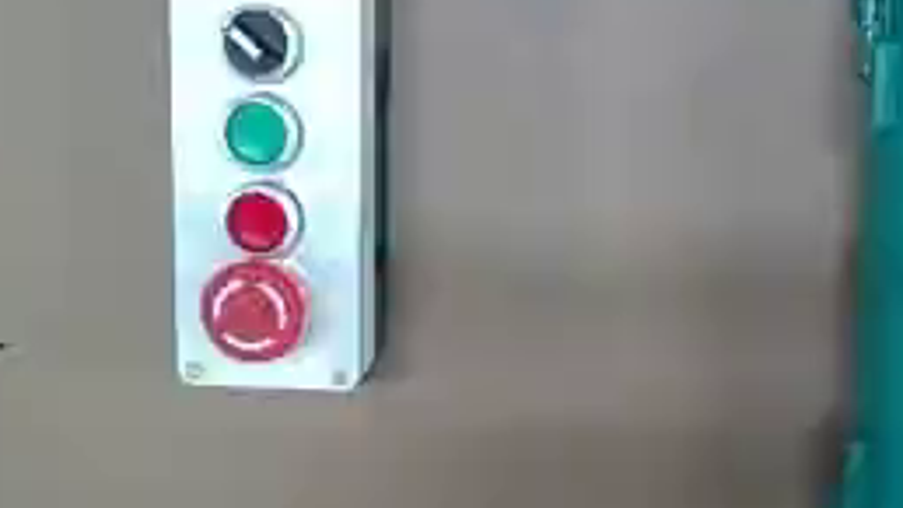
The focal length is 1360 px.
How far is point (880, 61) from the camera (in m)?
0.52
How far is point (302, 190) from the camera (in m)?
0.51
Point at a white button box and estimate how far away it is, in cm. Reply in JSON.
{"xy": [271, 166], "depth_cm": 50.8}
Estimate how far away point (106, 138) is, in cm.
57.8
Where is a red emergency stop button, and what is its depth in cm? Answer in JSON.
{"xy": [253, 313], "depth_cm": 50.7}
